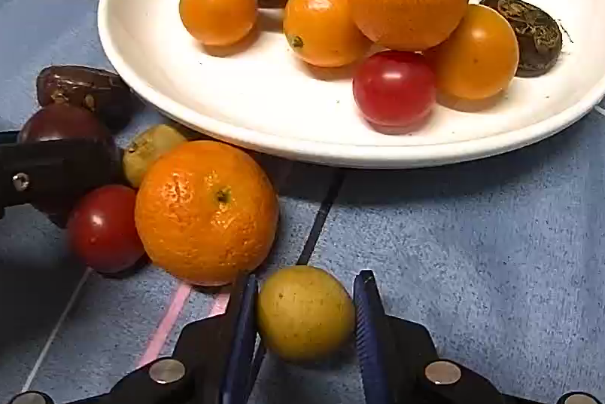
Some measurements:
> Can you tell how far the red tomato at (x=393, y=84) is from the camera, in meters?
0.154 m
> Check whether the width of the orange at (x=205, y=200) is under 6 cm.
yep
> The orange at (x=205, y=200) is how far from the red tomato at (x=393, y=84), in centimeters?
7.4 cm
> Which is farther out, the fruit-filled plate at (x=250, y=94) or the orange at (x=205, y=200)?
the fruit-filled plate
